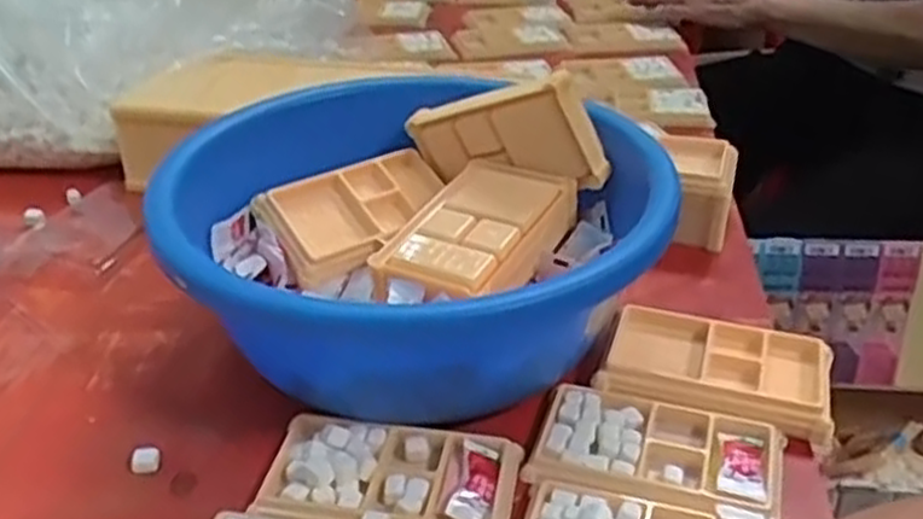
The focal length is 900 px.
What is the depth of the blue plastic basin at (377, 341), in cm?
59.9
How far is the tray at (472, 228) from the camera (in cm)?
60.0
